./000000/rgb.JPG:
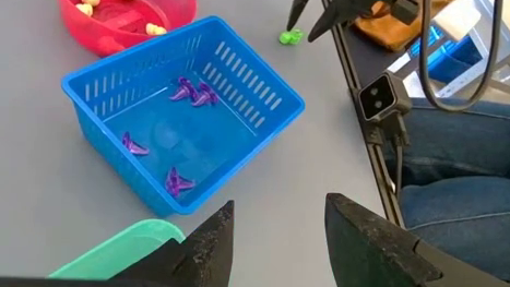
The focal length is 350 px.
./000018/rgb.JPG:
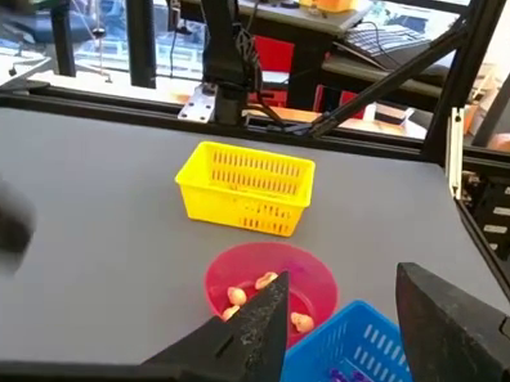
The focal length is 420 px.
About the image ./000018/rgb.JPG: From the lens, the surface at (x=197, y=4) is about 107.9cm away.
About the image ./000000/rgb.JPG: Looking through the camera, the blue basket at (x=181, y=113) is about 31.0cm away.
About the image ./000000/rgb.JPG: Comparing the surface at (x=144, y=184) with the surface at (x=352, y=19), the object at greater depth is the surface at (x=352, y=19).
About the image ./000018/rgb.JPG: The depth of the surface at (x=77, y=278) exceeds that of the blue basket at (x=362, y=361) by 7.2cm.
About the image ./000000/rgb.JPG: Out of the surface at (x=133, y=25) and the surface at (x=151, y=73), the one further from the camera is the surface at (x=133, y=25).
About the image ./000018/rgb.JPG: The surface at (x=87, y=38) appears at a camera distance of 271.6cm.
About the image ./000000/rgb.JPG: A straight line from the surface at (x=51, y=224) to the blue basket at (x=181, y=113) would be 13.7cm long.
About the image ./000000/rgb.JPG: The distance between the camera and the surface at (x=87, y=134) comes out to 24.2cm.
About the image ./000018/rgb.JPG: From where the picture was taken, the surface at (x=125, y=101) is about 77.3cm away.
